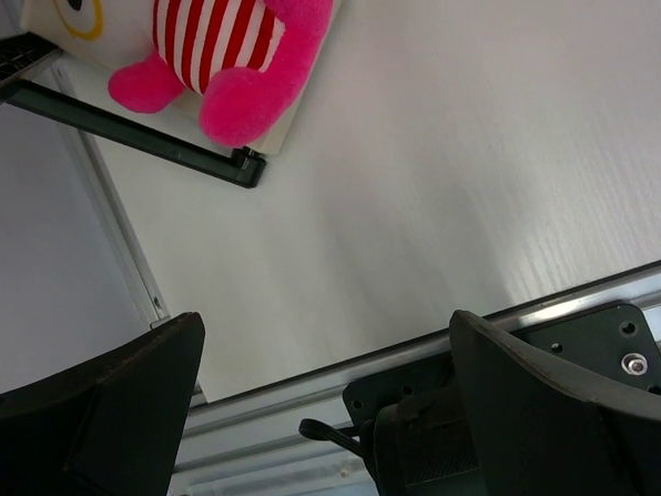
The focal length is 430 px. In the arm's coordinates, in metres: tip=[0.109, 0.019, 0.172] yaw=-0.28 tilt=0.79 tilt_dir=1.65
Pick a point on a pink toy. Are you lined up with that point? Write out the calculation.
Pink toy: at (241, 52)
Spot straight below the gripper: (408, 263)
Offset right in the picture: about -0.072 m
Offset up in the picture: about 0.120 m
Picture right, in the arm's axes = (cos(yaw), sin(yaw)) = (cos(-0.28), sin(-0.28)) = (0.961, -0.276)
Picture up, in the arm's axes = (-sin(yaw), cos(yaw)) = (0.276, 0.961)
Move = offset right * picture right + offset up * picture up = -0.072 * (0.961, -0.276) + 0.120 * (0.276, 0.961) = (-0.036, 0.135) m
Target = tip + move = (0.109, 0.019) + (-0.036, 0.135) = (0.073, 0.154) m
Length of the move = sqrt((-0.036)^2 + 0.135^2) = 0.140 m
Lined up (within 0.02 m)? 0.140 >= 0.02, so no
